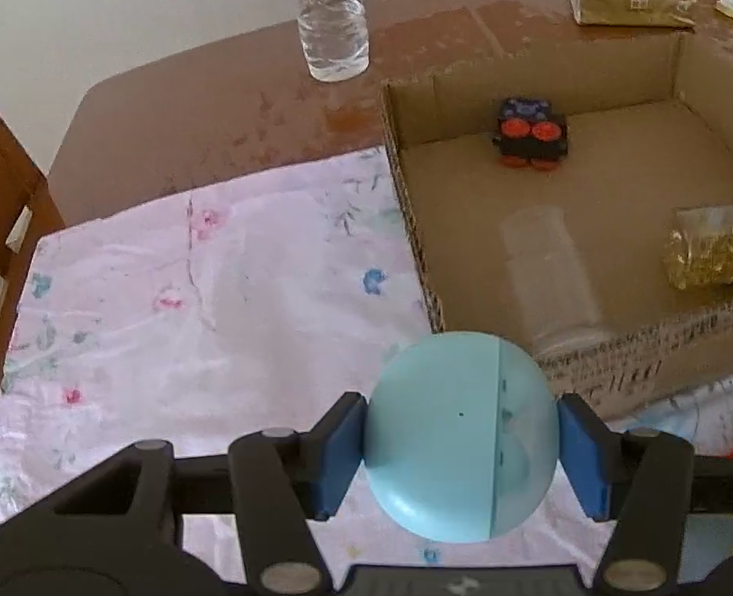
From the camera, how far is the cardboard box at 666,361? Use a full sentence.
Answer:
The cardboard box at 666,361 has a depth from the camera of 23.7 centimetres.
Now determine: the spot at 66,349 or the light blue ball at 462,439, which is farther from the camera? Use a full sentence.
Answer:
Ranking the spot at 66,349 and the light blue ball at 462,439 by depth, the farther comes out as the spot at 66,349.
Not the pixel distance, the real one: how far is the cardboard box at 666,361 from the light blue ball at 462,439? Use a full sentence.
Answer:
The Euclidean distance from the cardboard box at 666,361 to the light blue ball at 462,439 measures 15.4 centimetres.
depth from camera for the spot at 665,470
Use a full sentence.
Answer:
The camera depth at the spot at 665,470 is 8.1 centimetres.
Depth reading at the spot at 637,138? Use a full sentence.
Answer:
In camera coordinates, the spot at 637,138 has a depth of 38.7 centimetres.
How far apart, point to point, are the spot at 665,470 and the spot at 80,182? Use a full sentence.
Answer:
A straight line from the spot at 665,470 to the spot at 80,182 would be 56.0 centimetres long.
please estimate depth for the spot at 219,467
Use a full sentence.
Answer:
Along the camera's viewing axis, the spot at 219,467 is 10.3 centimetres out.
